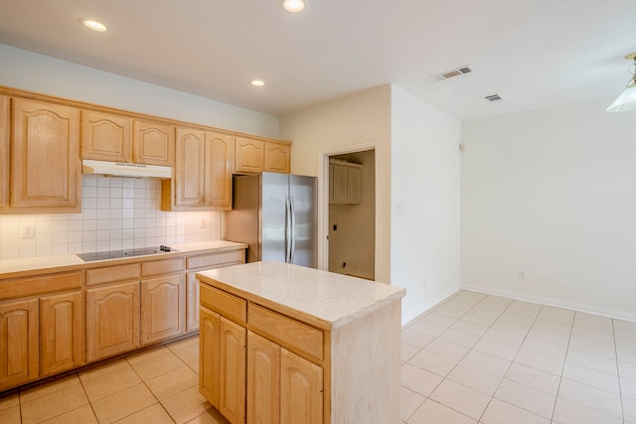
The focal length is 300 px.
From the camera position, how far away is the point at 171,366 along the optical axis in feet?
8.38

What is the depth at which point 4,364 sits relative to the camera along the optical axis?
2.10 m

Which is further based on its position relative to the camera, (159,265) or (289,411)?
(159,265)

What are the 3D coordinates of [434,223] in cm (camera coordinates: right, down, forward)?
(164, 17, 418)

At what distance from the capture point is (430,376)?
2.44 metres

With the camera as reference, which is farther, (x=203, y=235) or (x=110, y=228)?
(x=203, y=235)

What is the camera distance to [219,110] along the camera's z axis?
3918 mm

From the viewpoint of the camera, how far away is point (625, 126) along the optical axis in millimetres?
3625

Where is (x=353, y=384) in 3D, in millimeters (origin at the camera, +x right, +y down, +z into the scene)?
(162, 793, 1365)

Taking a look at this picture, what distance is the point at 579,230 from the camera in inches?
155

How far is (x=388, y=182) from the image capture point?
3314 mm

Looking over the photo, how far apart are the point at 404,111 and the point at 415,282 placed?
82.3 inches

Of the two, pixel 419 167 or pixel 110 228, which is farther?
pixel 419 167

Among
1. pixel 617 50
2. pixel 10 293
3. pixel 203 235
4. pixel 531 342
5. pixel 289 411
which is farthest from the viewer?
pixel 203 235

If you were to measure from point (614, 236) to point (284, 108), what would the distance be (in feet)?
14.9

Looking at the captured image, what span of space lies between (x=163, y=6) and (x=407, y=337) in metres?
3.56

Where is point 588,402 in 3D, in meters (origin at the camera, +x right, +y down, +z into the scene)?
(1.94, 1.36, 2.13)

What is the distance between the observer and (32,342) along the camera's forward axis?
220 centimetres

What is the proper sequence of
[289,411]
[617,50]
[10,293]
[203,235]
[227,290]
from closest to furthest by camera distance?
[289,411] → [227,290] → [10,293] → [617,50] → [203,235]

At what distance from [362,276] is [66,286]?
4.31m

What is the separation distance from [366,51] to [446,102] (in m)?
1.86

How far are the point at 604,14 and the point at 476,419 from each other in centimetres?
289

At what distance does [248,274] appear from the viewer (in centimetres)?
200
